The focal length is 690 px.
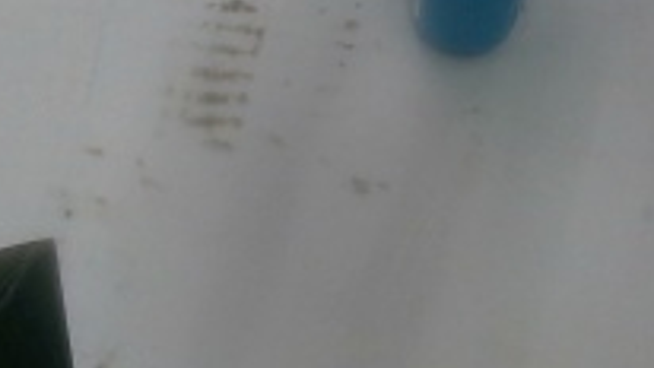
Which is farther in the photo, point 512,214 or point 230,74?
point 230,74

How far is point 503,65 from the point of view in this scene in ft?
1.029

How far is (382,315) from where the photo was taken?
299 millimetres

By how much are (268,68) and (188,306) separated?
116 mm

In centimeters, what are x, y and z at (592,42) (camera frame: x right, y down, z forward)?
(11.7, -6.2, 31.1)

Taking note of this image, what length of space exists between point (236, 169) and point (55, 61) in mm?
106

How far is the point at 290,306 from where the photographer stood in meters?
0.304

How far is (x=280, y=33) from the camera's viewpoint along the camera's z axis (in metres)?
0.328

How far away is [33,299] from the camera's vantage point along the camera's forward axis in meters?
0.082

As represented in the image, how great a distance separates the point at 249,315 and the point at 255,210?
4.7 cm

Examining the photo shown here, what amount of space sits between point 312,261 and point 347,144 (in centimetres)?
5.5

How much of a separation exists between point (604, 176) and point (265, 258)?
6.01 inches

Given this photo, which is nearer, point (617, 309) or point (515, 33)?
point (617, 309)

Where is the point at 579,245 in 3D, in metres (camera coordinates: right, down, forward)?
(0.108, 0.027, 0.296)

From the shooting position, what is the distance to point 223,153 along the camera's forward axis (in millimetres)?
320

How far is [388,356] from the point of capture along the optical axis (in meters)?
0.295

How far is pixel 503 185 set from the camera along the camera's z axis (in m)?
0.304

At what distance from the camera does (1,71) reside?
0.340 metres

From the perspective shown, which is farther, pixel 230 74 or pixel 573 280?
pixel 230 74

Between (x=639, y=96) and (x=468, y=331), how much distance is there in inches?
4.98

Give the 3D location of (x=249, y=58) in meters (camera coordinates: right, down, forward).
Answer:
(-0.036, -0.058, 0.327)
